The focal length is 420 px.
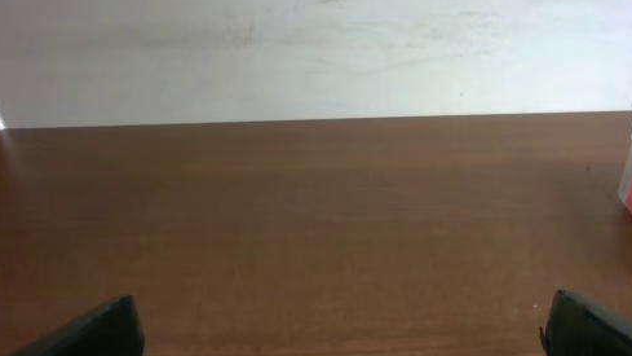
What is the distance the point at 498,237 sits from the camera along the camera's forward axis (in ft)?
1.222

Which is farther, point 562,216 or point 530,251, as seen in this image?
point 562,216

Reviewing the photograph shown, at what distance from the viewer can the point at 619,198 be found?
404mm

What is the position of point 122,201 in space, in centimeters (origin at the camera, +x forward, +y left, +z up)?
(48.1, 21.3, -2.5)

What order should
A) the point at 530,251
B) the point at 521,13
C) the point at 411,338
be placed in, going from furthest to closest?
the point at 521,13 > the point at 530,251 > the point at 411,338

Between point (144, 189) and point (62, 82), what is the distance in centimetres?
29.0

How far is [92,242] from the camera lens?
419mm

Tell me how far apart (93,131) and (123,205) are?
254 mm

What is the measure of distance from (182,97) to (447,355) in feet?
1.738

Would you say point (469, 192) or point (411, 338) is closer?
point (411, 338)

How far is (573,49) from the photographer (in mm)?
553

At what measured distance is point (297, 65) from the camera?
1.989 feet

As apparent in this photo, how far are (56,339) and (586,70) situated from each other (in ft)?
2.221

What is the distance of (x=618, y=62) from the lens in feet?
1.821

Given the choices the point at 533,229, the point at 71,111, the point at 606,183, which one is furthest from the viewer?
the point at 71,111

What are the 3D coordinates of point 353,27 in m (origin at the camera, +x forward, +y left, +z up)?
(0.571, -0.052, 0.207)

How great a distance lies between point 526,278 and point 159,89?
559 mm

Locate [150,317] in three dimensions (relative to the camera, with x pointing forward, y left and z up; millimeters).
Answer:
(330, 125, -106)

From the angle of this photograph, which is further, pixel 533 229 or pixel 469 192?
pixel 469 192

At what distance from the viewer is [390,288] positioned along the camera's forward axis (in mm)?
334

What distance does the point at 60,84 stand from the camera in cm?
66.0

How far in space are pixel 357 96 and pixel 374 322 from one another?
1.278ft

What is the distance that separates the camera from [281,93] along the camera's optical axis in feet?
2.071
